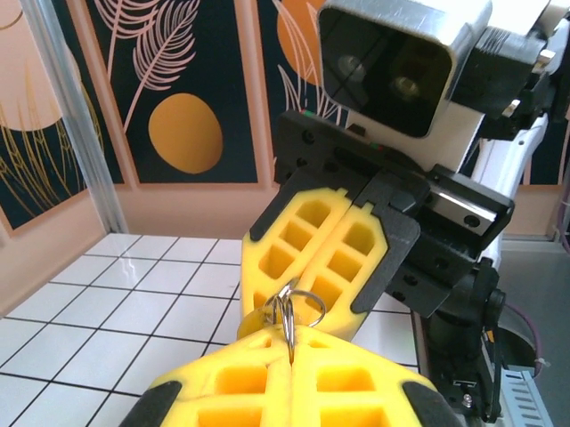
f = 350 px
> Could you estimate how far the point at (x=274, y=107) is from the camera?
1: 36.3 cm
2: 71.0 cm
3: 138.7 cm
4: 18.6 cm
2
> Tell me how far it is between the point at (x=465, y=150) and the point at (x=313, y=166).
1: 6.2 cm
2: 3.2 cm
1
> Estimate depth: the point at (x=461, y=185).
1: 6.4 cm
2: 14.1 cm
2
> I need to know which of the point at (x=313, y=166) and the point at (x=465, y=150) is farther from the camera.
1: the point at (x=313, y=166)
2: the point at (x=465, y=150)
1
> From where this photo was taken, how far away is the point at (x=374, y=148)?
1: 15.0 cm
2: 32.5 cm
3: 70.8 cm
1
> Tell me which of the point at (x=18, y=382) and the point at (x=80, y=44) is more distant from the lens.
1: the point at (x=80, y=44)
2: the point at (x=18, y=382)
1
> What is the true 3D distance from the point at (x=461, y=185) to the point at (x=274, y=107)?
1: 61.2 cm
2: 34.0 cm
1
